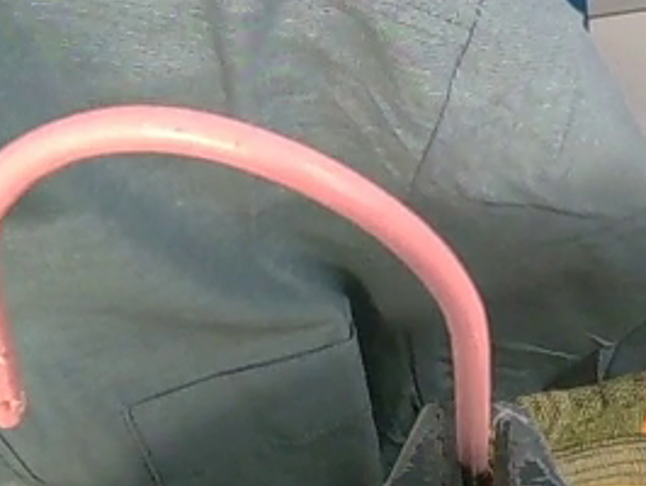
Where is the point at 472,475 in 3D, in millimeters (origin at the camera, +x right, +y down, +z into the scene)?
(20, 30, 121)

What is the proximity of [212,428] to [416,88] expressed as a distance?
6.20 inches

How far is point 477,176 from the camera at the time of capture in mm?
287

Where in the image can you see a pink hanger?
[319, 193]

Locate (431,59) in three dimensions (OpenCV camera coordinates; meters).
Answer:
(0.029, -0.048, 0.253)

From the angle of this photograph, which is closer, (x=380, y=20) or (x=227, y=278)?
(x=380, y=20)

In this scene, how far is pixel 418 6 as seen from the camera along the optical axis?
0.243 metres

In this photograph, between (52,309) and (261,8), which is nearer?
(261,8)

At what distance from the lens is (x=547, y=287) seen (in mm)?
337

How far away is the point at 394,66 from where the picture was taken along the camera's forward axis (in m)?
0.255

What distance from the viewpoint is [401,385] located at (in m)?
0.384

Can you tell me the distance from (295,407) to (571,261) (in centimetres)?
11.6

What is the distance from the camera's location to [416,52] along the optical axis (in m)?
0.251

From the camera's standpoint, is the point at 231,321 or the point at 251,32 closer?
the point at 251,32

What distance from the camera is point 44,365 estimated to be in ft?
1.060

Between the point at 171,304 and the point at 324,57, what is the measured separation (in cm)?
9.7

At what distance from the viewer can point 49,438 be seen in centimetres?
33.7

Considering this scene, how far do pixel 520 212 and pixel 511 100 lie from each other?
4.4 cm
